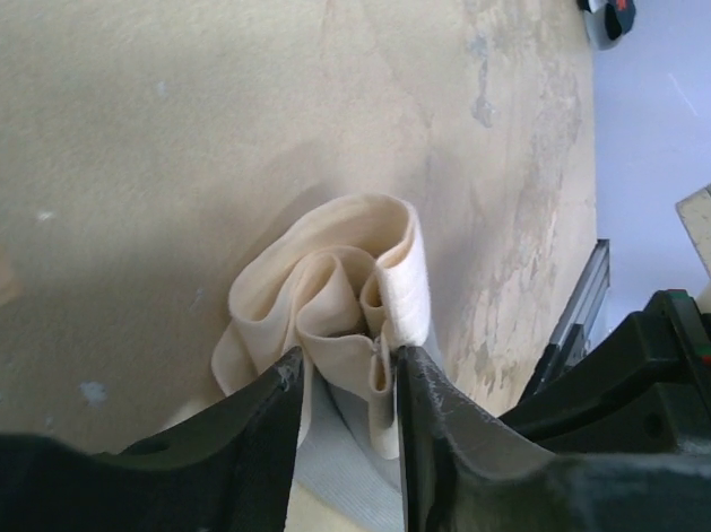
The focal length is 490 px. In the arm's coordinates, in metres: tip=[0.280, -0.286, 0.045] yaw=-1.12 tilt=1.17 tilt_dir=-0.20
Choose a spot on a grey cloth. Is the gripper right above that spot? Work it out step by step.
Grey cloth: pixel (353, 479)
Spot straight below the gripper: (360, 357)
Error right in the image ~ 0.044 m
Error up in the image ~ -0.062 m
Image right, in the arm's axes = (cos(yaw), sin(yaw)) = (cos(-1.12), sin(-1.12)) = (0.436, -0.900)
Image up, in the arm's axes = (-sin(yaw), cos(yaw)) = (0.900, 0.436)
Move = error right * image right + error up * image up = 0.044 * (0.436, -0.900) + (-0.062) * (0.900, 0.436) = (-0.037, -0.067) m
New position = tip + move = (0.280, -0.286) + (-0.037, -0.067) = (0.243, -0.353) m
Distance to move = sqrt((-0.037)**2 + (-0.067)**2) = 0.077 m
Lined up (within 0.02 m)? 0.077 >= 0.02, so no
